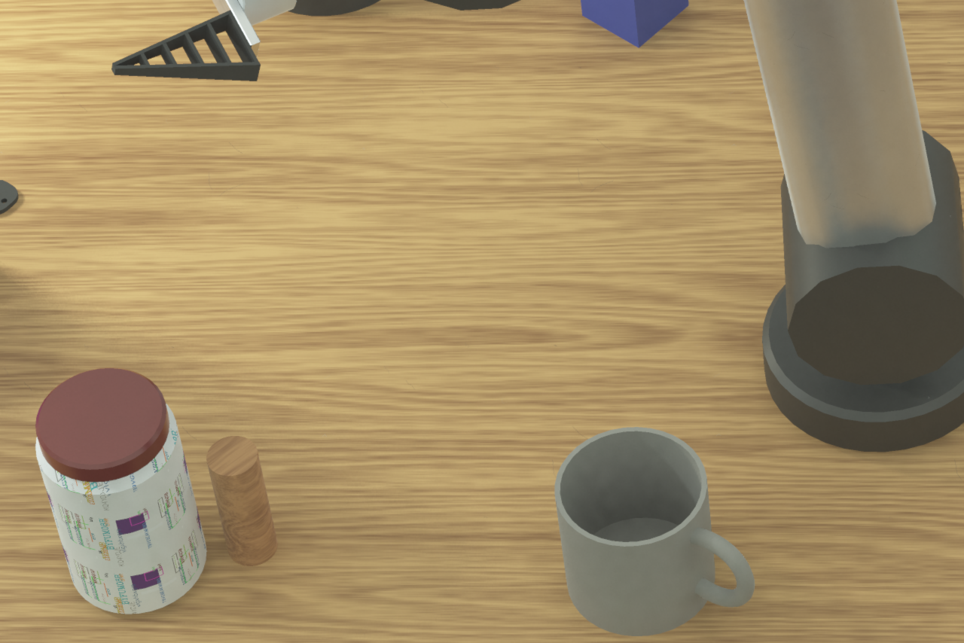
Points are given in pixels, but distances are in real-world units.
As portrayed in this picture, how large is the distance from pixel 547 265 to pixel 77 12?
394 mm

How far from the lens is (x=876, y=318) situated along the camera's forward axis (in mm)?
2252

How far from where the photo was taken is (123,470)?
220.8 cm

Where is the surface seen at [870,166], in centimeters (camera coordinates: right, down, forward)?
(21.0, -8.4, 218.5)

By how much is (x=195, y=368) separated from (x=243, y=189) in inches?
5.78

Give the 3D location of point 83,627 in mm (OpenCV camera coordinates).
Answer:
(-226, 174, 2300)

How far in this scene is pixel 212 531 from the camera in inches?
92.02

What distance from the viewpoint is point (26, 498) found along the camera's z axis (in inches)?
93.21

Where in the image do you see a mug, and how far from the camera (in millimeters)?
(642, 534), 2300 millimeters

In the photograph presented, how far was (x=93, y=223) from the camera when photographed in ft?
8.23

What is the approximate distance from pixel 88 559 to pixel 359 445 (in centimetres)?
19.1

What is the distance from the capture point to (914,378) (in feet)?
7.60

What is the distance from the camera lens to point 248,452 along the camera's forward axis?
2266 mm

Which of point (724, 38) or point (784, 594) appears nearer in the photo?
point (784, 594)

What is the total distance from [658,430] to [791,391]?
110mm

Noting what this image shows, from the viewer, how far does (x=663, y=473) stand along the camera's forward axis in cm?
227.1

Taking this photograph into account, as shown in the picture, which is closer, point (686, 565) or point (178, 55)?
point (686, 565)

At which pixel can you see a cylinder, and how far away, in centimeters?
(242, 500), 227.3 centimeters

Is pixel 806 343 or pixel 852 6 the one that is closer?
pixel 852 6
